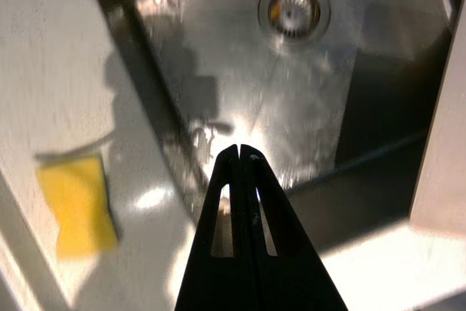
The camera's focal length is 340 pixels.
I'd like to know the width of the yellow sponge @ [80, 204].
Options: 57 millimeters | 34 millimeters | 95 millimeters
57 millimeters
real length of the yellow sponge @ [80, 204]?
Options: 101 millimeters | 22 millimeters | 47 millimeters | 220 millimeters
101 millimeters
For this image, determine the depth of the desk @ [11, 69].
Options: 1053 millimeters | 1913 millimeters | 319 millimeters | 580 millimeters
319 millimeters
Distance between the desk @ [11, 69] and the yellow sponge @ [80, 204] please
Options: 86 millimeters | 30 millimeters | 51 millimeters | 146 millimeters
146 millimeters
